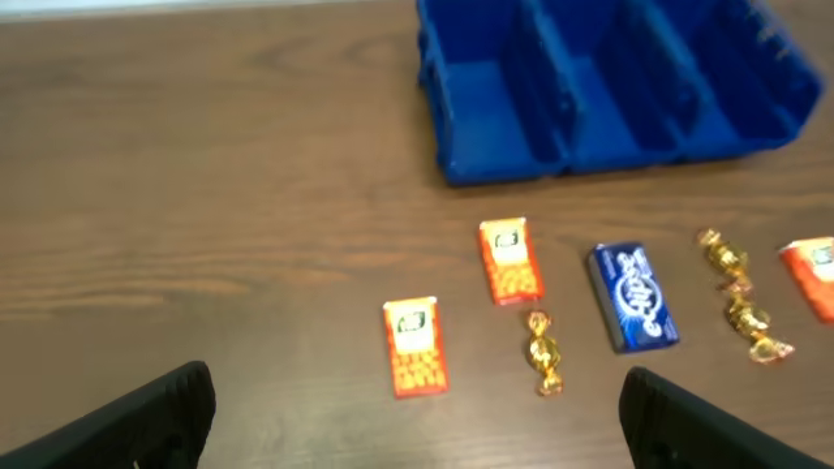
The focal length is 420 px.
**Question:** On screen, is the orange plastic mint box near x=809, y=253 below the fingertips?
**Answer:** No.

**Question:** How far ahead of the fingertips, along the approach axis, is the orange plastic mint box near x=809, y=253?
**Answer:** The orange plastic mint box near x=809, y=253 is 23.2 centimeters ahead.

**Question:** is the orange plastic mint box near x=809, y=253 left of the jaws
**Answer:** No.

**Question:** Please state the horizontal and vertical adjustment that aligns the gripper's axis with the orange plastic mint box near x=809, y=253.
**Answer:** The alignment correction needed for the orange plastic mint box near x=809, y=253 in the gripper frame is 29.5 centimeters right and 8.2 centimeters down.

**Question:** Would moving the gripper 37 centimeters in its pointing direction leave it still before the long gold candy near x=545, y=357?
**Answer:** No.

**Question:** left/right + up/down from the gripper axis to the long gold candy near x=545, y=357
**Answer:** The sideways and vertical offset from the gripper's axis to the long gold candy near x=545, y=357 is 8.4 centimeters right and 12.9 centimeters down.

